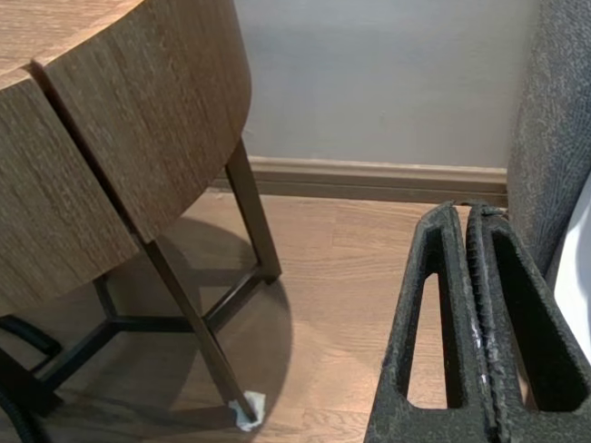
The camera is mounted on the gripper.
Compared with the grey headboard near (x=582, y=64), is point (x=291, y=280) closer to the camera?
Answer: no
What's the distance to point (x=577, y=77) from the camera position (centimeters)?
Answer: 34.8 cm
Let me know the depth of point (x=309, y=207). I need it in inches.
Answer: 44.5 in
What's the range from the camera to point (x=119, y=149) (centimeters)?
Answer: 35.7 cm
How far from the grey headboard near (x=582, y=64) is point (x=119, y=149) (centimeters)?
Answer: 28.2 cm
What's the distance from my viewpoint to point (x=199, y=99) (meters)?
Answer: 0.386 m
